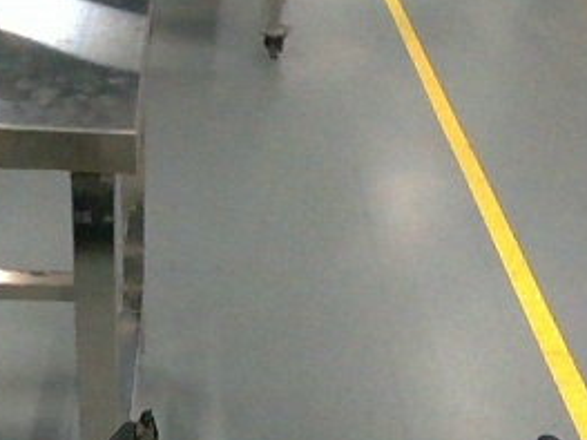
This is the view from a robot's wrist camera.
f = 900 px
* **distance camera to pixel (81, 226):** 30.1 in.
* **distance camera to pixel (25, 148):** 27.9 in.
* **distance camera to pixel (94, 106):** 29.6 in.
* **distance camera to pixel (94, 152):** 28.3 in.
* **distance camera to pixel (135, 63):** 32.7 in.
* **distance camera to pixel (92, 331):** 32.4 in.
